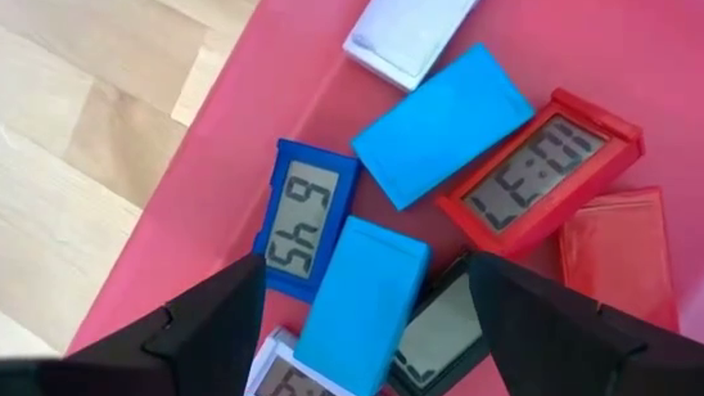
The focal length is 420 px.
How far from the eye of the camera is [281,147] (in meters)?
0.176

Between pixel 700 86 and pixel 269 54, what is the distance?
0.171m

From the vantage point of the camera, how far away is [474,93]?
0.515ft

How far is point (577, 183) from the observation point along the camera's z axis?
0.142 metres

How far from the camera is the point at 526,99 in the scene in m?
0.170

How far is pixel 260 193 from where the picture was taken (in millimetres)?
192

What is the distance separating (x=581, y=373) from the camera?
6.7 cm

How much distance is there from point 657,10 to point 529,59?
4.6cm

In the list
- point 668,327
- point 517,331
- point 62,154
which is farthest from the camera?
point 62,154

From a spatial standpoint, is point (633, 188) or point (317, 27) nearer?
point (633, 188)

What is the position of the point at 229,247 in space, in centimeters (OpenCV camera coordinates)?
(-5.8, 2.3, 19.6)

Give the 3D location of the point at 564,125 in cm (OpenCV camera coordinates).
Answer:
(7.6, -2.6, 15.2)

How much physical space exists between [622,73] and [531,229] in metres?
0.075

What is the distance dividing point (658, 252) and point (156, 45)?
0.750 ft

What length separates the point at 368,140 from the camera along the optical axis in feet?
0.539

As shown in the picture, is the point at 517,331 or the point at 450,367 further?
the point at 450,367

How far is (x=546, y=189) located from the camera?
0.147 m

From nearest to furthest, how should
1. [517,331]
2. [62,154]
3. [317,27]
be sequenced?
1. [517,331]
2. [317,27]
3. [62,154]

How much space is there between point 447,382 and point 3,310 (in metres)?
0.238

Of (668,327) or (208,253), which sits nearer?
(668,327)

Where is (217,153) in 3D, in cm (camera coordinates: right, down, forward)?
(-6.4, -2.1, 19.5)

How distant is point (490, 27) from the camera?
171mm

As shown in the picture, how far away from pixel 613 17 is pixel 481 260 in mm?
124
